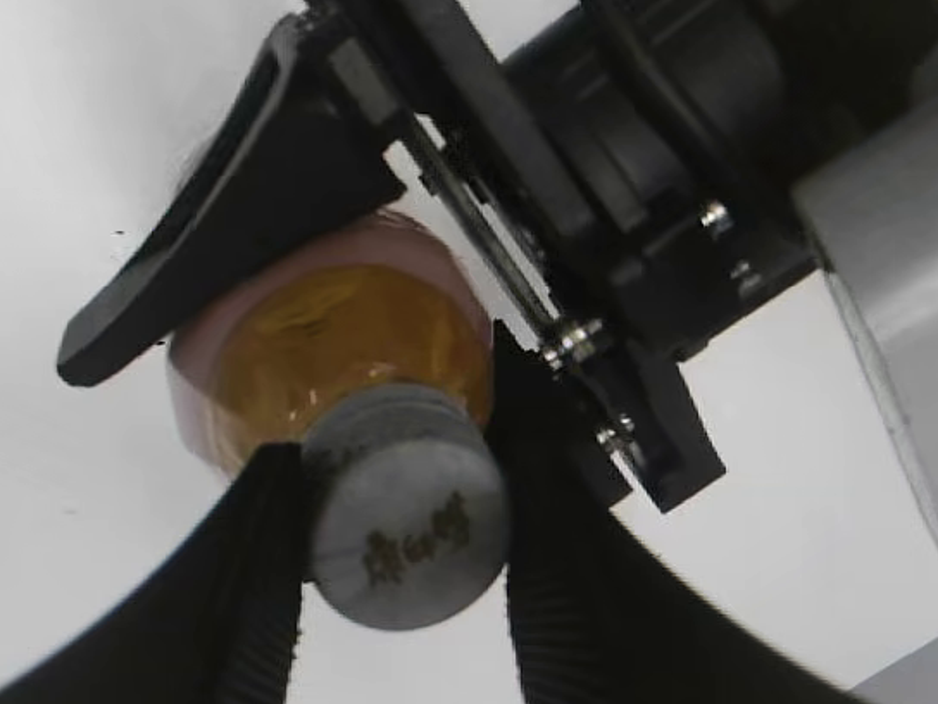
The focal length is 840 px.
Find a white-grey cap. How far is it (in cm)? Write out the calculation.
Position in the image: (411, 523)
Edge pixels: (400, 383), (415, 628)
Span in pixels = √((415 - 400)² + (628 - 383)²) = 245 px
Real span ≈ 3.3 cm
Depth = focal length × real span / span in pixels = 840 × 3.3 / 245 = 11.3 cm
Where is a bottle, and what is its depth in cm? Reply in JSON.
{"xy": [350, 352], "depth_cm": 13.2}
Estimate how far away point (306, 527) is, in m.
0.108
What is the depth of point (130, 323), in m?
0.140
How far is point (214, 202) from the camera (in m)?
0.128
